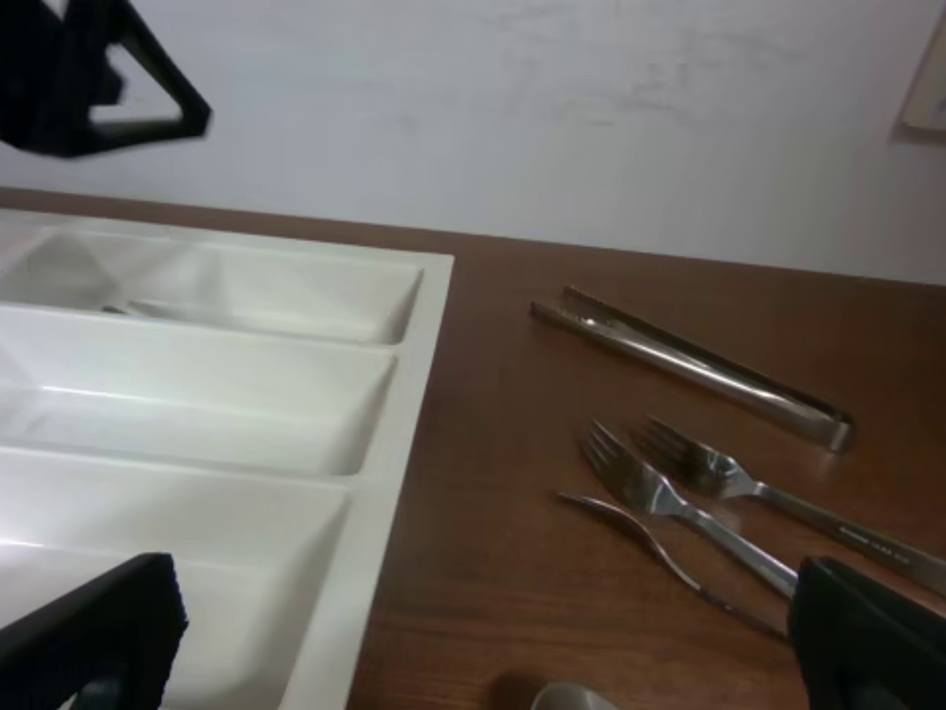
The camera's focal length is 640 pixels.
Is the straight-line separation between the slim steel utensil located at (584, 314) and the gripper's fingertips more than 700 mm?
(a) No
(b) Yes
a
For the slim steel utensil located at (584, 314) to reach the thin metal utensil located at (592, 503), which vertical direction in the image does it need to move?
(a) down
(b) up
a
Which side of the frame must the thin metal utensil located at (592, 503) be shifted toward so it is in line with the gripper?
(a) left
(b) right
a
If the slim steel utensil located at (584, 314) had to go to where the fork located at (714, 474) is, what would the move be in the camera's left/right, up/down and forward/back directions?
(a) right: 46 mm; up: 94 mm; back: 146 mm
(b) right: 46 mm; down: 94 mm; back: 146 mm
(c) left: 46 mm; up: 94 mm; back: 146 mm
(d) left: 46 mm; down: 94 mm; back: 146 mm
b
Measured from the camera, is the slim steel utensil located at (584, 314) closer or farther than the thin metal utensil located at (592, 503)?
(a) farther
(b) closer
a
